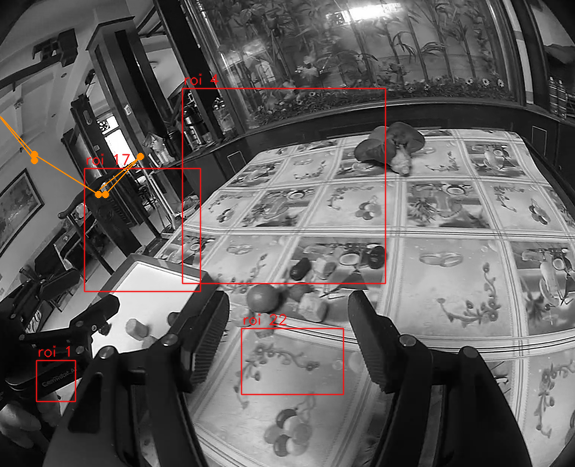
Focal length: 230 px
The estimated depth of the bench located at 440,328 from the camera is 15.8 cm.
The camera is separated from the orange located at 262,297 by 22.9 cm.
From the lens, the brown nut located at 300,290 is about 22.9 cm away.
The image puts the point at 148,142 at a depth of 163.4 cm.
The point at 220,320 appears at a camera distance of 10.2 cm.
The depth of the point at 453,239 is 22.3 cm.
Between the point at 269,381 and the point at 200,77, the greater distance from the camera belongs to the point at 200,77.
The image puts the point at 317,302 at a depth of 20.7 cm.
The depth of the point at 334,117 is 113.5 cm.
